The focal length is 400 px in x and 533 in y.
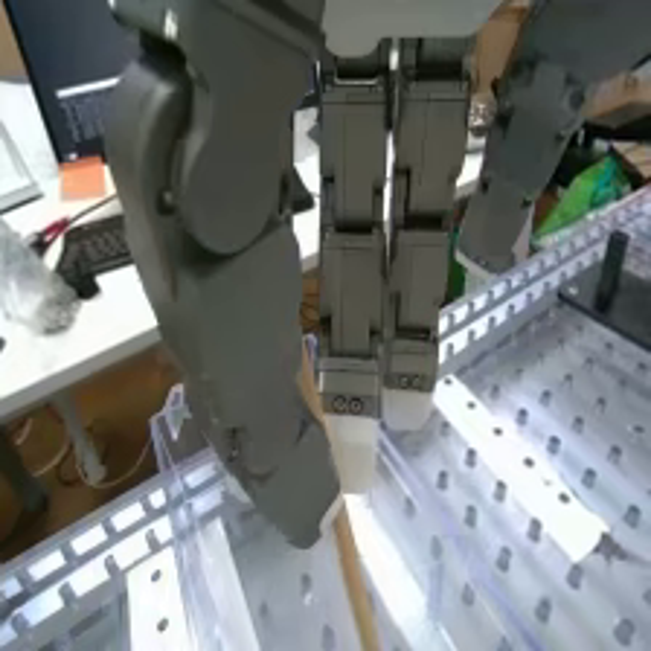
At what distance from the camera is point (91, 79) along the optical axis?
0.74m

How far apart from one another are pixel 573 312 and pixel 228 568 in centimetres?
32.6

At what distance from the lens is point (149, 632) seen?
216mm

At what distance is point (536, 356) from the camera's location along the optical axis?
0.33 meters

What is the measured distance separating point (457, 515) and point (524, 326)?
167 mm

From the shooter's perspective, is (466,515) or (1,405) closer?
(466,515)

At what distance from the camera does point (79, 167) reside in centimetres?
76.0

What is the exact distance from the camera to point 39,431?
1.50m

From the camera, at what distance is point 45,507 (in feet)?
4.14

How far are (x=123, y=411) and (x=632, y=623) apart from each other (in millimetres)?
1620

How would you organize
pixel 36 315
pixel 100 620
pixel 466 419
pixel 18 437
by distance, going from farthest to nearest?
1. pixel 18 437
2. pixel 36 315
3. pixel 466 419
4. pixel 100 620

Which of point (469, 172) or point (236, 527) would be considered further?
point (469, 172)

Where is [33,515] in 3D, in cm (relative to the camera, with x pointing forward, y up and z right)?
(124.9, -45.8, -93.6)

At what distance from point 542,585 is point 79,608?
0.26m

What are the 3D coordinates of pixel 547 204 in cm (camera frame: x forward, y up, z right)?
(226.0, 51.2, 124.7)

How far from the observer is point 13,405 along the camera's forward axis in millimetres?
474

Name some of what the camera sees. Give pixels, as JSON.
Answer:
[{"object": "chopstick", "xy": [350, 573]}]

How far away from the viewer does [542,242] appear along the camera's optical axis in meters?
1.89
